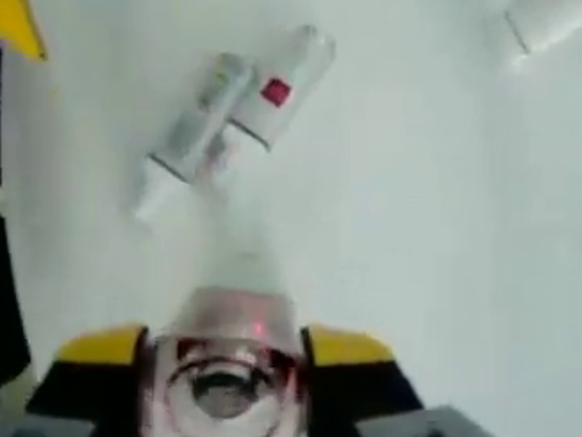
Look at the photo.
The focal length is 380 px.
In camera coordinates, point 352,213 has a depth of 24 centimeters.
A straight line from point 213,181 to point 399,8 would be 19 centimeters long.
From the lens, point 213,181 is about 22 centimeters away.
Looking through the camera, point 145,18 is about 23 centimeters away.
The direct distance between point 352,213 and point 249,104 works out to 10 centimeters.
